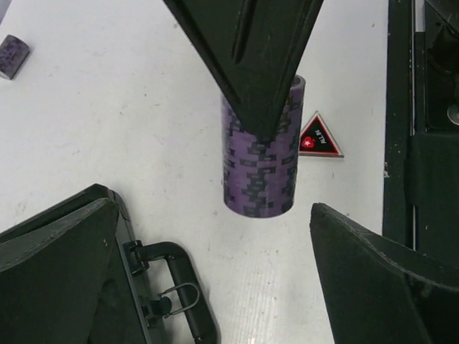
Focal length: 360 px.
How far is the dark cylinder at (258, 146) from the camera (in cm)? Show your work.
True size ≈ 3.6 cm
Edge pixels: (223, 146), (297, 146)
Size in the image = 297 - 223 = 74 px
Distance = focal length * true size / size in the image = 360 * 3.6 / 74 = 17.5 cm
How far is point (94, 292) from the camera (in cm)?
12.7
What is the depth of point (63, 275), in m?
0.10
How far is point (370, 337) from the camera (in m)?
0.09
